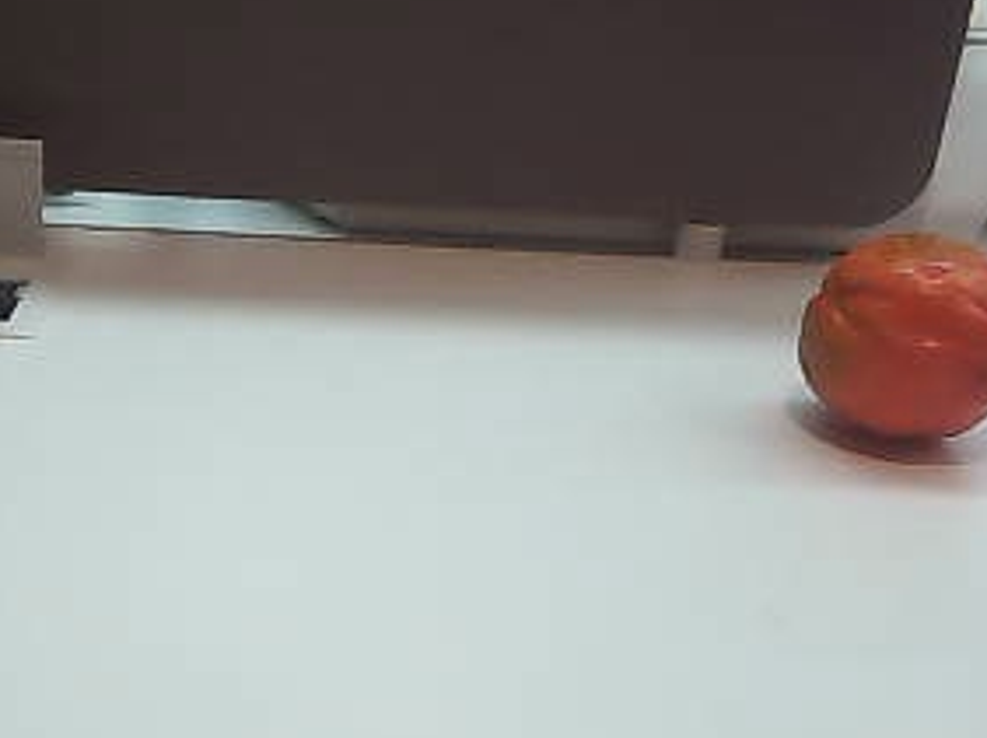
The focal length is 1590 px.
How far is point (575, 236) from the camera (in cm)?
79.5
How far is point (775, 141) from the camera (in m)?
0.745
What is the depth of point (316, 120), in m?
0.744
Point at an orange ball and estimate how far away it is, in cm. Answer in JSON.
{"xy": [915, 327], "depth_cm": 56.0}
